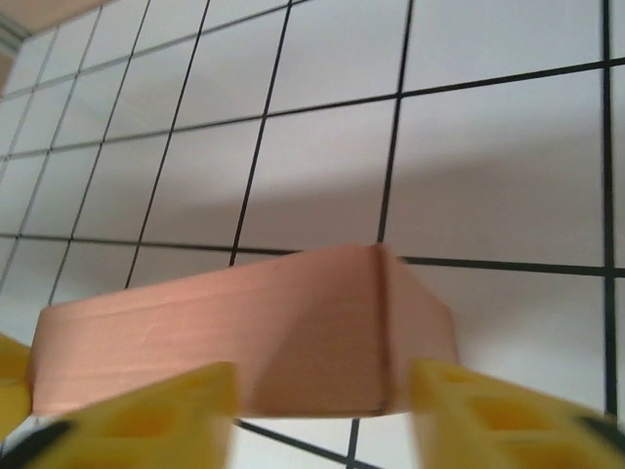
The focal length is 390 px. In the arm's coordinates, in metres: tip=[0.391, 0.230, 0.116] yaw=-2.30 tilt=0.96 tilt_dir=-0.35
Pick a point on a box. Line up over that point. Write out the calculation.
Box: at (244, 332)
Spot straight below the gripper: (322, 381)
Offset right in the picture ≈ -0.024 m
Offset up in the picture ≈ 0.013 m
Picture right, in the arm's axes = (cos(yaw), sin(yaw)) = (cos(-2.30), sin(-2.30)) = (-0.666, -0.746)
Picture up, in the arm's axes = (-sin(yaw), cos(yaw)) = (0.746, -0.666)
Move = offset right · picture right + offset up · picture up = -0.024 · (-0.666, -0.746) + 0.013 · (0.746, -0.666) = (0.026, 0.009) m
Target = tip + move = (0.391, 0.230) + (0.026, 0.009) = (0.417, 0.239) m
Distance to move = √(0.026² + 0.009²) = 0.028 m
Lined up before the move (within 0.02 m)? 0.028 ≥ 0.02, so no
